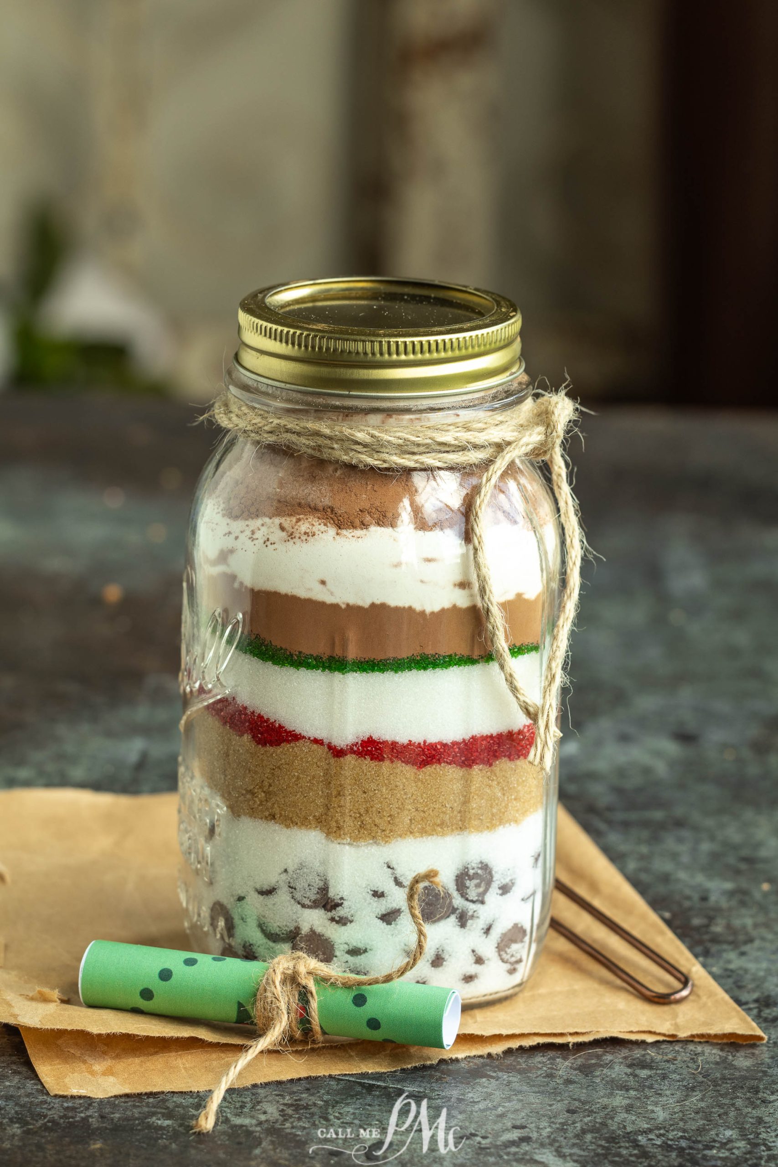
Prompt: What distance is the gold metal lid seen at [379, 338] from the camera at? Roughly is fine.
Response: Around 0.52 meters.

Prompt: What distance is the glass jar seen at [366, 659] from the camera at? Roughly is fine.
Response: Around 0.53 meters.

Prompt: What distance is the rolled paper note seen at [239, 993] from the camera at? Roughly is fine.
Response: Around 0.54 meters.

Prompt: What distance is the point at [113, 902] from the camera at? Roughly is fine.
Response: Around 0.62 meters.

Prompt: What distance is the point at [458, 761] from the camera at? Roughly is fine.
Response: Around 0.54 meters.

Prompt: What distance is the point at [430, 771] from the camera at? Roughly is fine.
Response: Around 0.54 meters.

